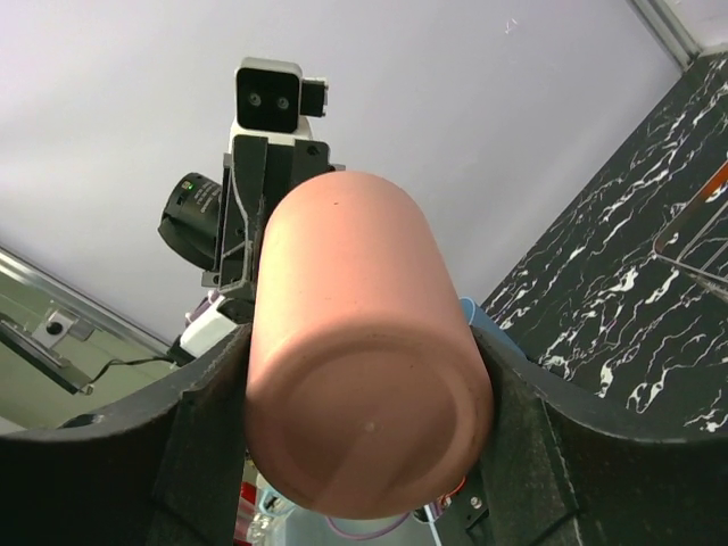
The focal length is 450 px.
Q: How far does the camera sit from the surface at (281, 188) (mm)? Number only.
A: 282
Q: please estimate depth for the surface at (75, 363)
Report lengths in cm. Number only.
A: 84.2
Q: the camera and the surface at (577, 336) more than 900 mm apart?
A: No.
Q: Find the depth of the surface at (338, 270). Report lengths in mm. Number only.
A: 113
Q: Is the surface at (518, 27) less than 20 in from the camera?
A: No.
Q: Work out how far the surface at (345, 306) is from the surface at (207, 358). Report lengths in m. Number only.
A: 0.039
